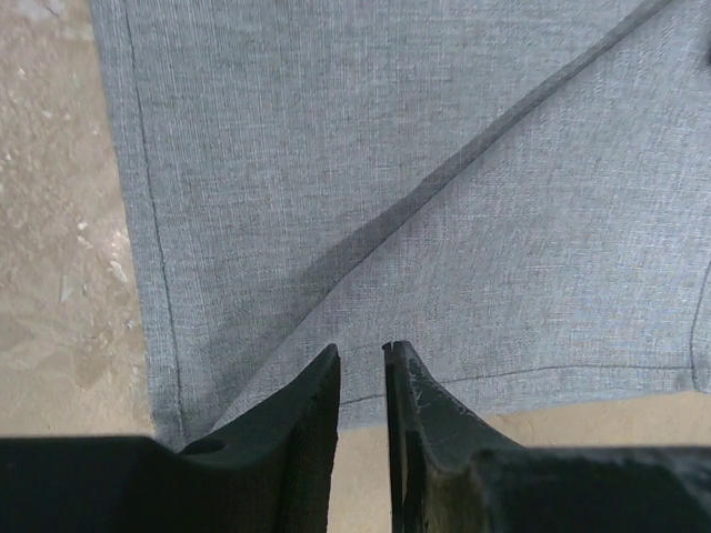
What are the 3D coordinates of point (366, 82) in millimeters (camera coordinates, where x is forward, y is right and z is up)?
(168, 4, 64)

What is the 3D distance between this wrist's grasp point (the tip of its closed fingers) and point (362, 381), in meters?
0.045

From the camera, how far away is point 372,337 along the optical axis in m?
0.185

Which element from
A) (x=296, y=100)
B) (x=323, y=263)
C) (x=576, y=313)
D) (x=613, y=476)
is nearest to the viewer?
(x=613, y=476)

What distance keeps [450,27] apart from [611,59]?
6.5 cm

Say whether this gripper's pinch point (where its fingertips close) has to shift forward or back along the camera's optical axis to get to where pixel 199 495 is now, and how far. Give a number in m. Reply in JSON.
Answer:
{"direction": "back", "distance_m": 0.104}

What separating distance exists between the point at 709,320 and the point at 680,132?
97 mm

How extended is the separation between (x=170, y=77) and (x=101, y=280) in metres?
0.075

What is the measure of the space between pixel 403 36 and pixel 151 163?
9.6cm

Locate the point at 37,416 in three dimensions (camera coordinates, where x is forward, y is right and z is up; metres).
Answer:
(0.189, -0.120, -0.057)

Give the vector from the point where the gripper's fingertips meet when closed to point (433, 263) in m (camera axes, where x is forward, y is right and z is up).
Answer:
(0.038, 0.026, 0.027)

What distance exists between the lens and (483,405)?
0.699 ft

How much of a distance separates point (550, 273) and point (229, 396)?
146 mm

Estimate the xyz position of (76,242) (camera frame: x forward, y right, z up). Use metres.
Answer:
(0.170, -0.095, 0.008)

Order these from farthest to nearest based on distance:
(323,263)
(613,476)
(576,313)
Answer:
(576,313), (323,263), (613,476)

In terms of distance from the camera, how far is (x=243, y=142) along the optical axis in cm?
16.8

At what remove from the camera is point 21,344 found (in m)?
0.178

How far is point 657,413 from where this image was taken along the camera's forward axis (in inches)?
10.23

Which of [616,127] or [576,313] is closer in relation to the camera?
[616,127]

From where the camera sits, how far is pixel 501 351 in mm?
209

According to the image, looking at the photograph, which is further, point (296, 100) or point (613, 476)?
point (296, 100)

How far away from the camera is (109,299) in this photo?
0.179 m

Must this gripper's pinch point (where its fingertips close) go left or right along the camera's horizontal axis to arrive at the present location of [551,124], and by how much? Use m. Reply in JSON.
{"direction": "right", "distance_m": 0.071}

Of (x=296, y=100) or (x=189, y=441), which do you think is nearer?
(x=296, y=100)

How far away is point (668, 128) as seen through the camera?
18.8cm

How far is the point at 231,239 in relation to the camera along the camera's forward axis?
0.587ft

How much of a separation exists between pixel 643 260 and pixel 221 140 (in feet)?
0.617
